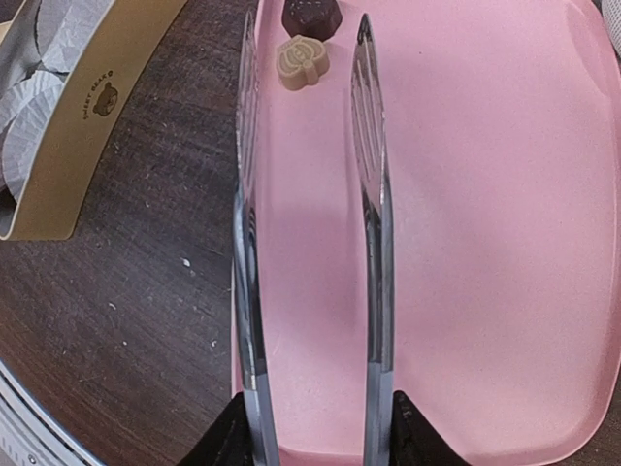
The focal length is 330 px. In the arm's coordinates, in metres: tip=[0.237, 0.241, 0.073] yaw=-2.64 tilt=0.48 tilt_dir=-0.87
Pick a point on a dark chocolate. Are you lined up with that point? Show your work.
Dark chocolate: pixel (310, 15)
Spot straight below the gripper: (333, 350)
Error right in the image ≈ -0.006 m
Error up in the image ≈ 0.164 m
Image right, in the arm's axes = (cos(yaw), sin(yaw)) = (cos(-2.64), sin(-2.64)) = (-0.877, -0.481)
Image up, in the arm's axes = (-sin(yaw), cos(yaw)) = (0.481, -0.877)
Move = error right · image right + error up · image up = -0.006 · (-0.877, -0.481) + 0.164 · (0.481, -0.877) = (0.084, -0.141) m
New position = tip + move = (0.237, 0.241) + (0.084, -0.141) = (0.321, 0.100) m
Length of the move = √(0.084² + (-0.141)²) = 0.164 m
Lined up (within 0.02 m)? 0.164 ≥ 0.02, so no
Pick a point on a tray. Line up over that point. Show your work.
Tray: pixel (485, 214)
Spot straight below the gripper: (333, 350)
Error right in the image ≈ 0.076 m
Error up in the image ≈ 0.064 m
Image right, in the arm's axes = (cos(yaw), sin(yaw)) = (cos(-2.64), sin(-2.64)) = (-0.877, -0.481)
Image up, in the arm's axes = (-sin(yaw), cos(yaw)) = (0.481, -0.877)
Move = error right · image right + error up · image up = 0.076 · (-0.877, -0.481) + 0.064 · (0.481, -0.877) = (-0.036, -0.093) m
New position = tip + move = (0.237, 0.241) + (-0.036, -0.093) = (0.201, 0.148) m
Length of the move = √((-0.036)² + (-0.093)²) = 0.100 m
Lined up to begin with (within 0.02 m)? 0.100 ≥ 0.02, so no
